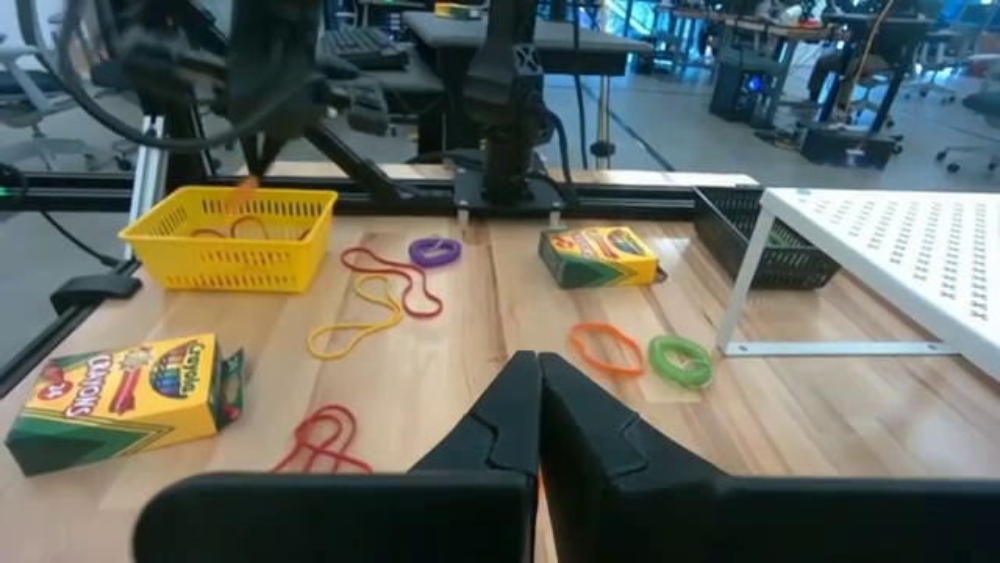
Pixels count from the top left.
Okay, and how long is the yellow-and-green crayon box at pixel (596, 257)? Reply in plain English.
Answer: The object referred to as the yellow-and-green crayon box at pixel (596, 257) is roughly 4.2 in long.
I'd like the distance from the camera to the yellow-and-green crayon box at pixel (596, 257). Reply in plain English.
Answer: In camera coordinates, the yellow-and-green crayon box at pixel (596, 257) has a depth of 18.7 in.
